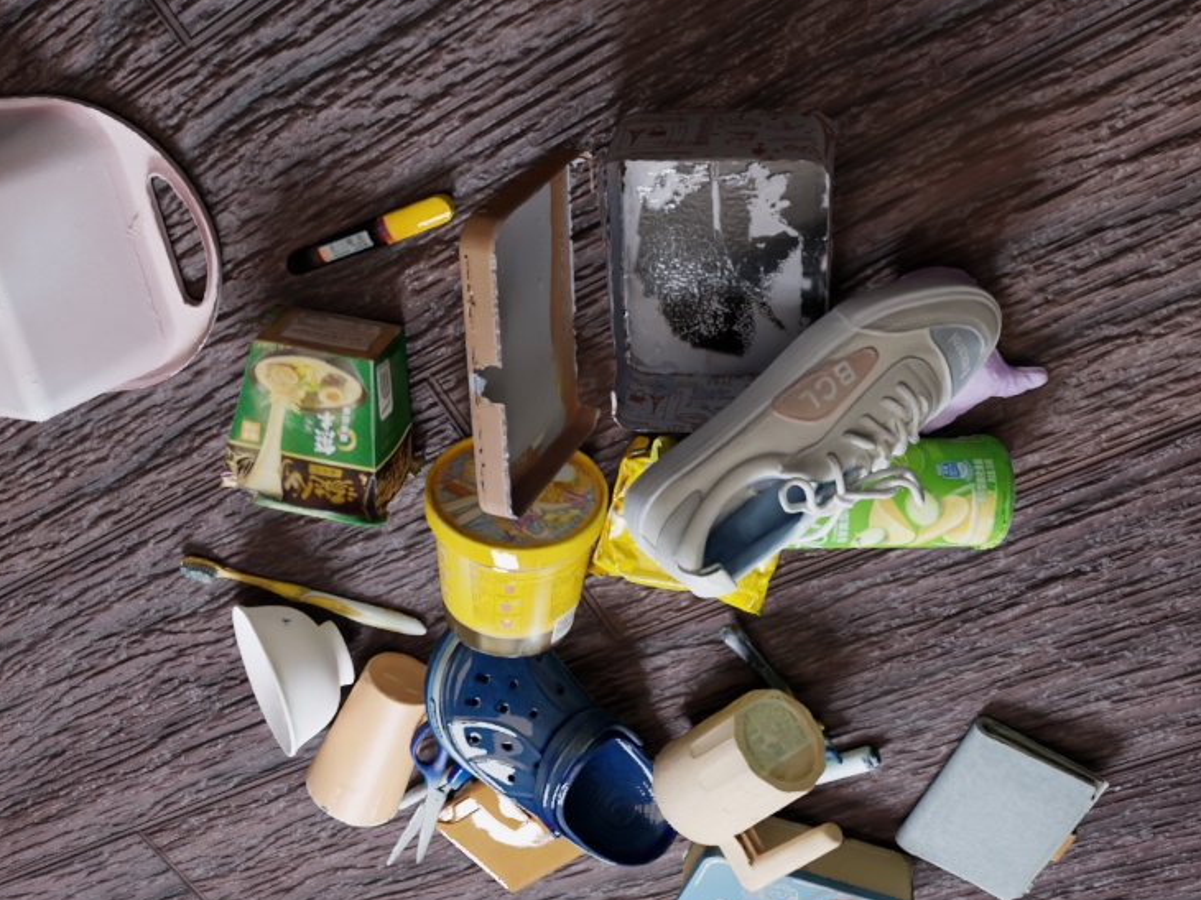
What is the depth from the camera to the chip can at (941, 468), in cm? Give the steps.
Edge pixels: (791, 544), (1000, 542)
Actual size across the view ≈ 12.9 cm
Apparent size = √((1000 − 791)² + (544 − 542)²) = 209 px
Focal length ≈ 1510 px
Depth = focal length × actual size / apparent size = 1510 × 12.9 / 209 = 93.2 cm
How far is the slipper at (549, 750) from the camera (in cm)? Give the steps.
Edge pixels: (425, 673), (675, 835)
Actual size across the view ≈ 21.7 cm
Apparent size = √((675 − 425)² + (835 − 673)²) = 298 px
Depth = focal length × actual size / apparent size = 1510 × 21.7 / 298 = 110.0 cm
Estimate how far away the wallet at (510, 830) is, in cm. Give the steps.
Edge pixels: (454, 794), (560, 869)
Actual size across the view ≈ 10.4 cm
Apparent size = √((560 − 454)² + (869 − 794)²) = 130 px
Depth = focal length × actual size / apparent size = 1510 × 10.4 / 130 = 120.8 cm
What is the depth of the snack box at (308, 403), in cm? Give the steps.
Edge pixels: (319, 310), (319, 517)
Actual size across the view ≈ 13.3 cm
Apparent size = 517 − 310 = 207 px
Depth = focal length × actual size / apparent size = 1510 × 13.3 / 207 = 97.0 cm
